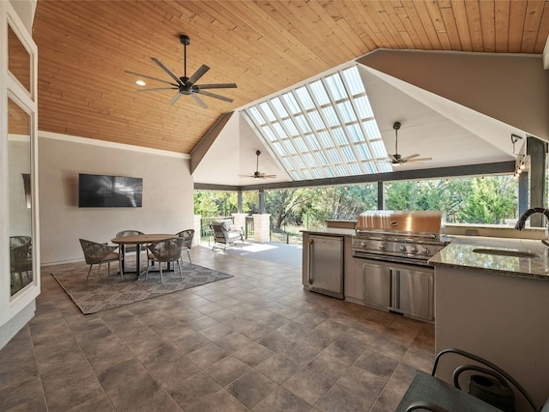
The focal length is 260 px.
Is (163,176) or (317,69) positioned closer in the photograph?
(317,69)

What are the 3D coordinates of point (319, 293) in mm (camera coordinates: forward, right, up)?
(3983, 700, -1353)

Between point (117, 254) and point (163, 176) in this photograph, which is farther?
point (163, 176)

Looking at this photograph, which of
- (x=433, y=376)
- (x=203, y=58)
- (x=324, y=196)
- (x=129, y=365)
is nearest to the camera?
(x=433, y=376)

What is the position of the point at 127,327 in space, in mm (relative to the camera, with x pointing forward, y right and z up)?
(2917, -1636, -1350)

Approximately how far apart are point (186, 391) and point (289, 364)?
2.75 feet

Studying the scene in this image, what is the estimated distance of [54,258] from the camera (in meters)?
6.09

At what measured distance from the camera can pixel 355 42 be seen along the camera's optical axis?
385 centimetres

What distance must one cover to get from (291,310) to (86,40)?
5057mm

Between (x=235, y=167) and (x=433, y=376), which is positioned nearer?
(x=433, y=376)

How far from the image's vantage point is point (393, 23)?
10.5 feet

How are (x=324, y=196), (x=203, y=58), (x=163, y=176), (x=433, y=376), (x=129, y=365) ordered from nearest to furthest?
1. (x=433, y=376)
2. (x=129, y=365)
3. (x=203, y=58)
4. (x=163, y=176)
5. (x=324, y=196)

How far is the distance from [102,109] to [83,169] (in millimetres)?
1672

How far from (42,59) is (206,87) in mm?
3022

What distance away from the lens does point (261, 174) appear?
907cm

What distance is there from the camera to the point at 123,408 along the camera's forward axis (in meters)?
1.75

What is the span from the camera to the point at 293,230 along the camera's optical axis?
17.8 metres

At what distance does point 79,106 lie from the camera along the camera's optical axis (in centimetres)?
568

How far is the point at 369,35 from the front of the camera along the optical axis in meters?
3.63

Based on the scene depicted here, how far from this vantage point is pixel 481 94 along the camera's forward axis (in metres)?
3.19

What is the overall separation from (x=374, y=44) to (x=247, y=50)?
2.03 meters

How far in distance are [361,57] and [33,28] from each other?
16.1 feet

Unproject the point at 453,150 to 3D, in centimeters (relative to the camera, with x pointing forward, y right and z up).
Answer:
(664, 469, 145)
